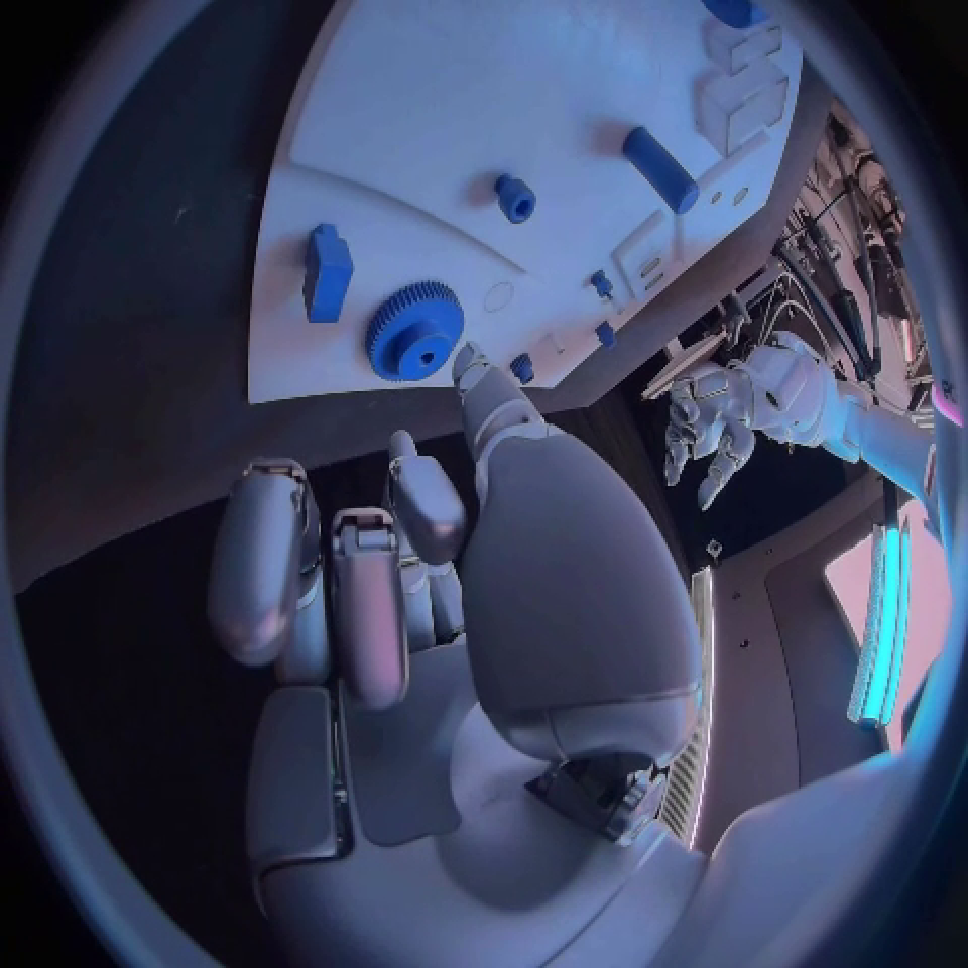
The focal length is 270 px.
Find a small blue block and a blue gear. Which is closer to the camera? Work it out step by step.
Small blue block: at (329, 273), depth: about 6.9 cm
Blue gear: at (416, 333), depth: about 13.1 cm
Compare the depths: 6.9 < 13.1
Closer to the camera: small blue block
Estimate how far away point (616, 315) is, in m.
0.275
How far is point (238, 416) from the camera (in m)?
0.125
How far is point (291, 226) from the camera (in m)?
0.066
